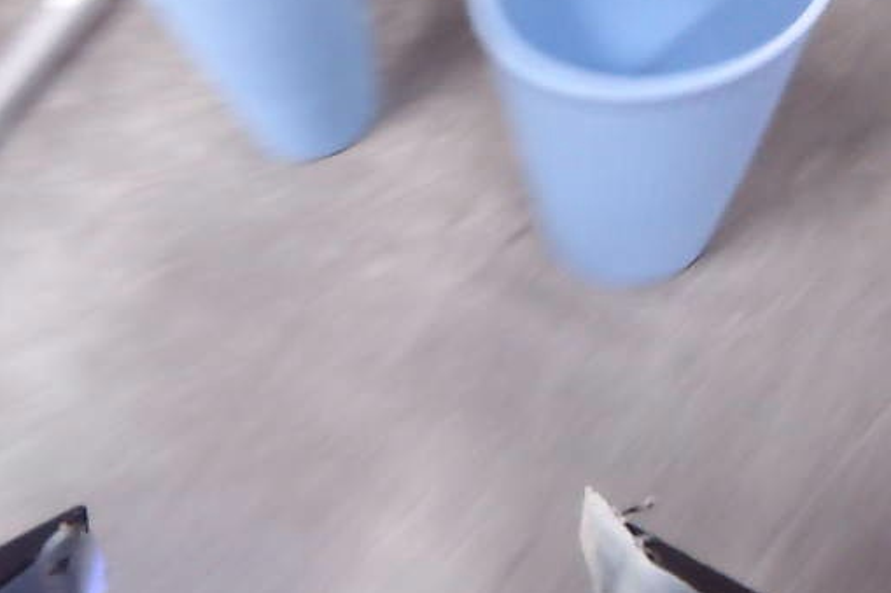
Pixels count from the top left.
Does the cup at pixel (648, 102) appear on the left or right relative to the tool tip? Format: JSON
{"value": "right"}
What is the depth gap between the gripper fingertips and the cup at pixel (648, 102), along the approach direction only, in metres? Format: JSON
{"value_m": 0.077}
